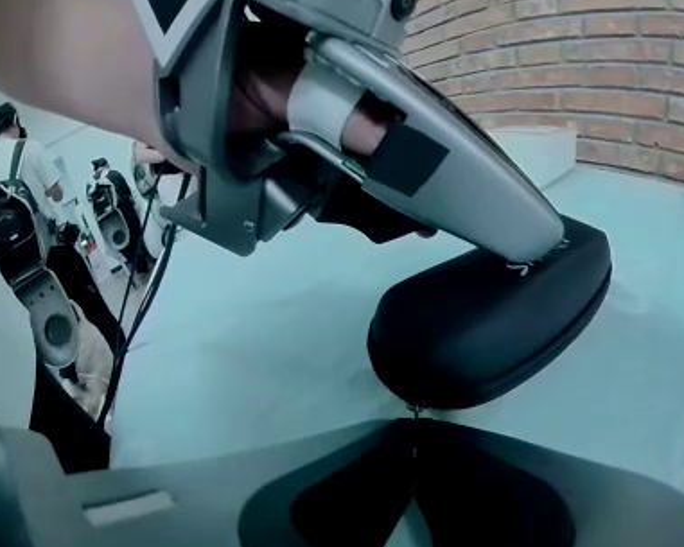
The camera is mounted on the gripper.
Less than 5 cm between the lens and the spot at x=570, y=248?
no

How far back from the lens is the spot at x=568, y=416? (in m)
0.082

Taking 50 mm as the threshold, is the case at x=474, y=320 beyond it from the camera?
yes

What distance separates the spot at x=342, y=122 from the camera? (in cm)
8.7

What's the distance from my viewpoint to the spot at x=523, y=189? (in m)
0.086

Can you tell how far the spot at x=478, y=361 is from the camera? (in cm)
8.3

